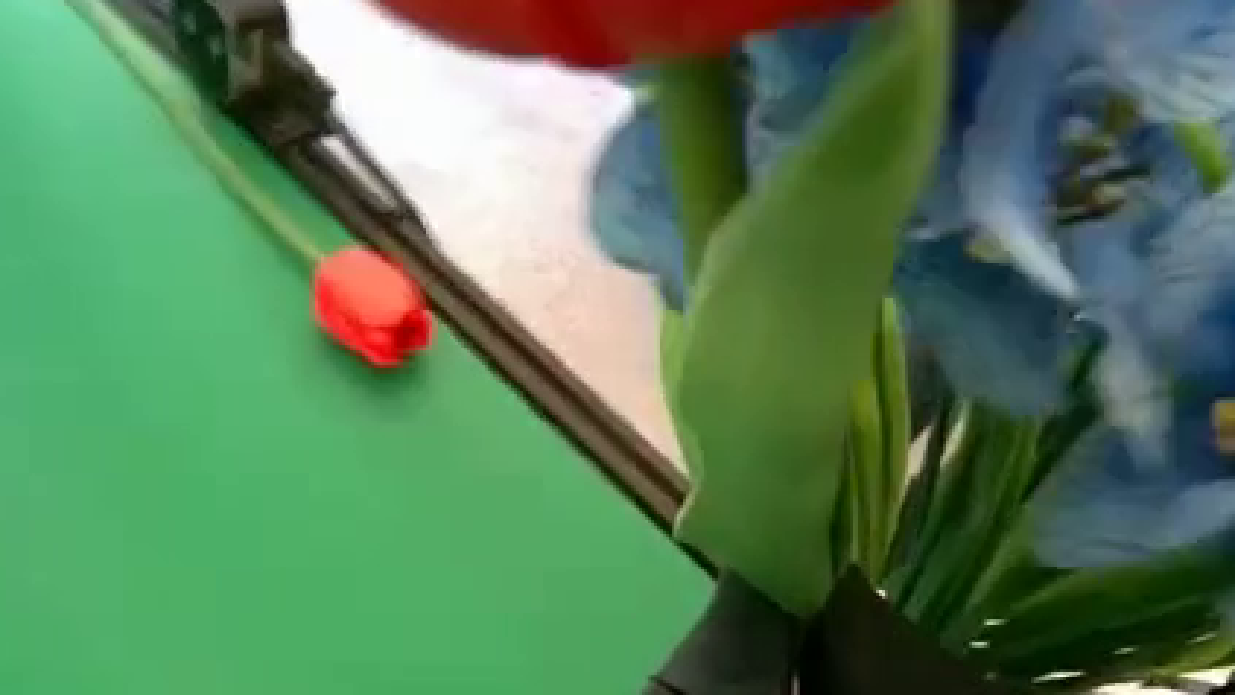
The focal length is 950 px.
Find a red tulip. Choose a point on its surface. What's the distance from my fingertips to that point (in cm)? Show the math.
Where the fingertips would meet: at (779, 614), depth ≈ 11.0 cm
Red tulip: at (369, 296), depth ≈ 34.9 cm
Forward = object depth - fingertip depth = 34.9 - 11.0 = 23.9 cm
Right of the fingertips ≈ -12.9 cm
Down from the fingertips ≈ -7.5 cm
Distance = sqrt(forward^2 + right^2 + down^2) = sqrt(23.9^2 + (-12.9)^2 + (-7.5)^2) = 28.2 cm
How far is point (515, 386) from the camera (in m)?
0.37
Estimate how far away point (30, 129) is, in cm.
38.0
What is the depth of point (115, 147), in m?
0.39
